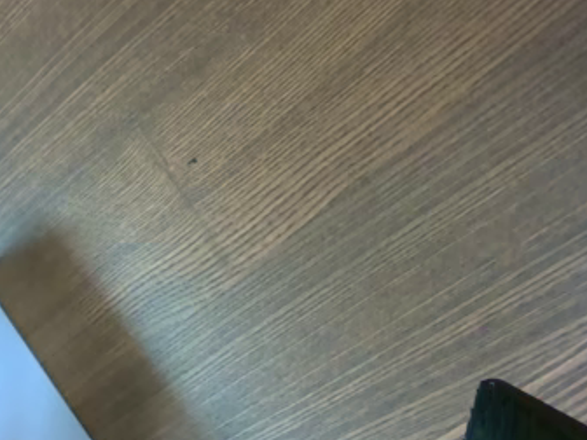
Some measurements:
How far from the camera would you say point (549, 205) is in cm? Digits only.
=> 28.2
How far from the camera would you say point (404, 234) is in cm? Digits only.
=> 29.3
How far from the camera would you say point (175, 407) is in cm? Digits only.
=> 31.8
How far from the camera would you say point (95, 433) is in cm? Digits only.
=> 32.7
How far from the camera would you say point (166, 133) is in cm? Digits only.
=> 31.3
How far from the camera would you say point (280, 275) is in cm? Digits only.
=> 30.5
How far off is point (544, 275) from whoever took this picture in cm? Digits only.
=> 28.4
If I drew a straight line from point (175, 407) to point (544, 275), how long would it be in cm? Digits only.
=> 20.1
